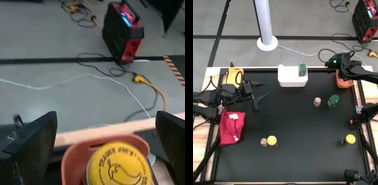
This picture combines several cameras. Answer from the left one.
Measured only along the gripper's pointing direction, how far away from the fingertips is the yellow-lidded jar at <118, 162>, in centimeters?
0.6
